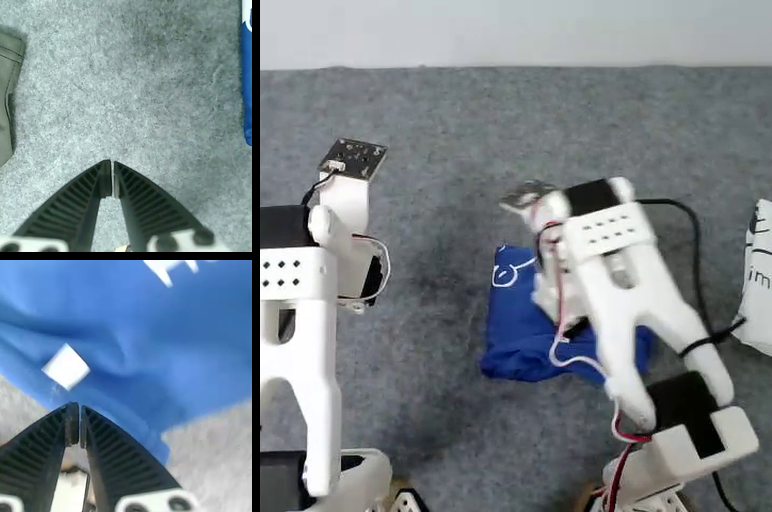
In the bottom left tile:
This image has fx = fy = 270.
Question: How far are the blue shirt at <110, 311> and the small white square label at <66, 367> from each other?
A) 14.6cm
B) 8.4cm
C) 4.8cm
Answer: C

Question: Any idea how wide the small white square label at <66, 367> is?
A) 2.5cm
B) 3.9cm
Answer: A

